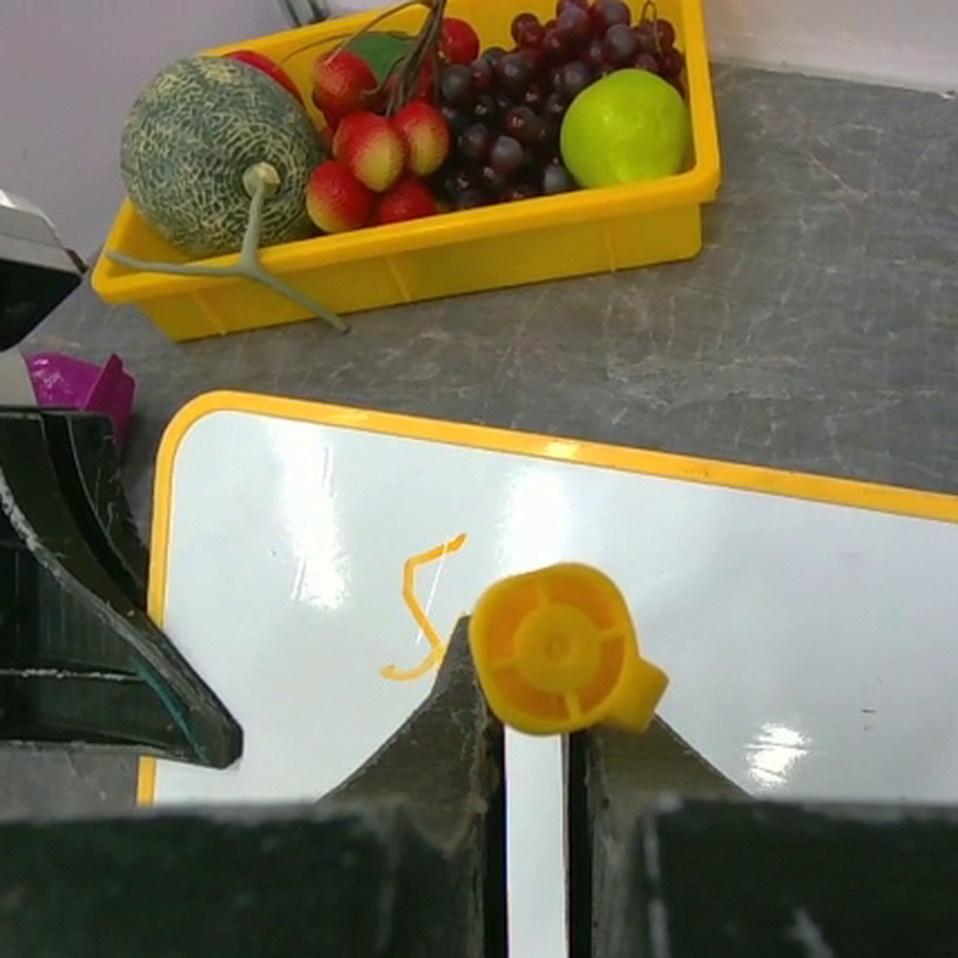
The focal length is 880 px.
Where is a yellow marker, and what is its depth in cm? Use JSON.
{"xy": [559, 659], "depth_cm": 9.0}
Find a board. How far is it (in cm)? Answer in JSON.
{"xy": [865, 642], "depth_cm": 19.3}
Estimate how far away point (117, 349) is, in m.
0.574
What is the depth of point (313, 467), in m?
0.244
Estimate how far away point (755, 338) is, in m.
0.458
